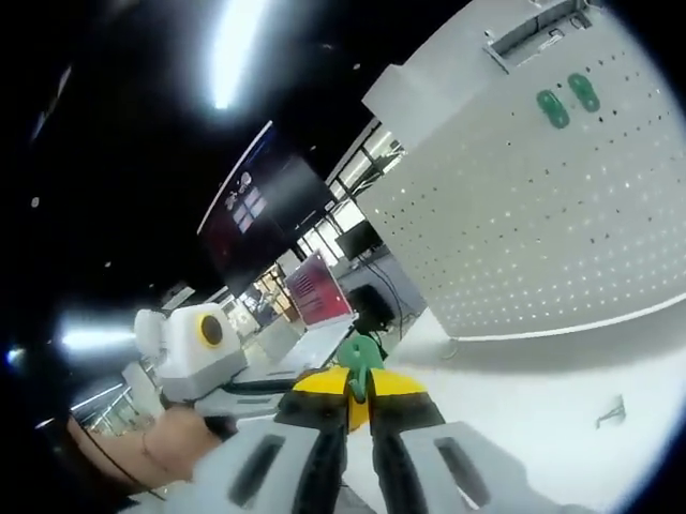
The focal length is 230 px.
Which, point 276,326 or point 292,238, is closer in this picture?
point 292,238

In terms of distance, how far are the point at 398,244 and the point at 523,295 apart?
24.5cm

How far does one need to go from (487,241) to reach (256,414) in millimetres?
331

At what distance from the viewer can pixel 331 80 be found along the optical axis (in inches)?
77.51

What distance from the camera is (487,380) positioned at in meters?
0.301

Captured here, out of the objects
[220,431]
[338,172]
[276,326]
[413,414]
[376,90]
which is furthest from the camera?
[338,172]

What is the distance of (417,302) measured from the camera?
2405 millimetres

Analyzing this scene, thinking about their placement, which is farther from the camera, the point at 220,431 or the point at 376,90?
the point at 376,90

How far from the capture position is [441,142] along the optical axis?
0.253m

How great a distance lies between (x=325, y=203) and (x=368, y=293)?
2101 mm

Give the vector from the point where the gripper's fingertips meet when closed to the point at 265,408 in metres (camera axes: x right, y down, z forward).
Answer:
(-0.064, 0.028, -0.026)

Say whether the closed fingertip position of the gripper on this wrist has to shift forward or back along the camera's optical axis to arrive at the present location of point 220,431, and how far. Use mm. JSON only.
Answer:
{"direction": "back", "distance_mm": 34}

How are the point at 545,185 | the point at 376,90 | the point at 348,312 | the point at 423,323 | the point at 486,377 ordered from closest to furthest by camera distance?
the point at 545,185 → the point at 486,377 → the point at 423,323 → the point at 348,312 → the point at 376,90

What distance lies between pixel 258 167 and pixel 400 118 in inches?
98.20

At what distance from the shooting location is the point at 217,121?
1602 millimetres

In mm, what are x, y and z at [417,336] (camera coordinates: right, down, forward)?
(167, 205, 590)

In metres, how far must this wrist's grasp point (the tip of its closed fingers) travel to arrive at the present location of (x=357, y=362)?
0.014

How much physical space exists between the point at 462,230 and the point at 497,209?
0.226 feet

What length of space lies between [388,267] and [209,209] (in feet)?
6.327

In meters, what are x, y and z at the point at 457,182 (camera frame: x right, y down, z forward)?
(0.135, -0.109, 0.272)

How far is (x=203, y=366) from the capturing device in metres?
0.115

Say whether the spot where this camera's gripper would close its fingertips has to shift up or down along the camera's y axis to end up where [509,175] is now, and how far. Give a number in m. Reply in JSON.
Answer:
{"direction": "up", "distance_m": 0.162}

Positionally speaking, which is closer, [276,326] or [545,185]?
[545,185]

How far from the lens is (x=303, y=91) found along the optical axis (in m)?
1.942

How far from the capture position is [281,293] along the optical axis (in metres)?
4.479

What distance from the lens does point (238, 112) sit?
5.557 ft

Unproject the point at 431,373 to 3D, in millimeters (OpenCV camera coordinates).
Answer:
(156, 233, 420)
